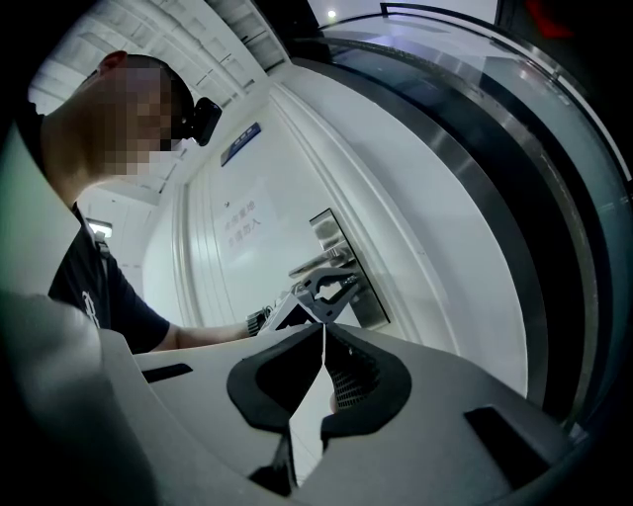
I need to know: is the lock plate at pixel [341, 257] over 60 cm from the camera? No
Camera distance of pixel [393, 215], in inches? ~11.4 in
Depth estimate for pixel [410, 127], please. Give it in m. ~0.306 m
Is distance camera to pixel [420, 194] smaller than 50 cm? Yes
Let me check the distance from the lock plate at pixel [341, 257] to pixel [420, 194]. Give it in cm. ~24.5 cm
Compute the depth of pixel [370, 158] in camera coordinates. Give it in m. ~0.347 m
